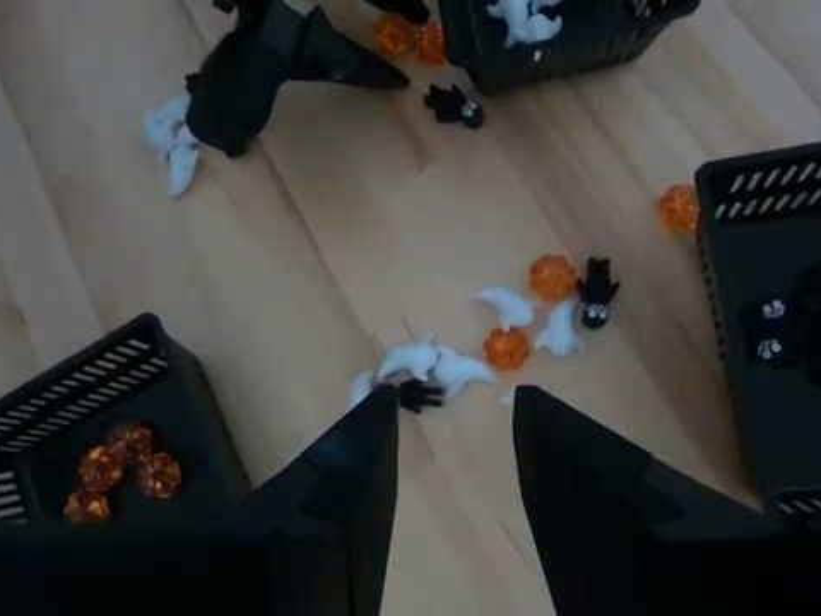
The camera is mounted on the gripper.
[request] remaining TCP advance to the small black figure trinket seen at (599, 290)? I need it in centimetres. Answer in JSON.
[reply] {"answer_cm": 16.3}
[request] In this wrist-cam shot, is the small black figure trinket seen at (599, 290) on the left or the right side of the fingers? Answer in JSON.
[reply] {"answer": "right"}
